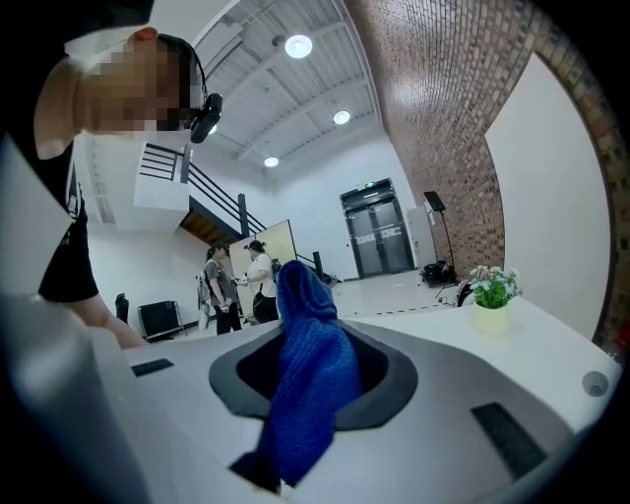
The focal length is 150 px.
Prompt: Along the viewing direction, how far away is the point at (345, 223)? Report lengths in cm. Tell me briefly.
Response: The point at (345, 223) sits 544 centimetres from the camera.

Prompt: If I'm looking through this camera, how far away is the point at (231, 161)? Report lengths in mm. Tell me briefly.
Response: The point at (231, 161) is at a depth of 5088 millimetres.

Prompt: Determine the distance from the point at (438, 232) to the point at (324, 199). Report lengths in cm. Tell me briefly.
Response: The distance from the point at (438, 232) to the point at (324, 199) is 415 centimetres.

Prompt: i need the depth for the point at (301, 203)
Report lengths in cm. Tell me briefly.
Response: The point at (301, 203) has a depth from the camera of 619 centimetres.

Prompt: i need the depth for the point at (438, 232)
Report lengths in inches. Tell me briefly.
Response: From the lens, the point at (438, 232) is about 111 inches away.

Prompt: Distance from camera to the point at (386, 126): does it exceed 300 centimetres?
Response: yes

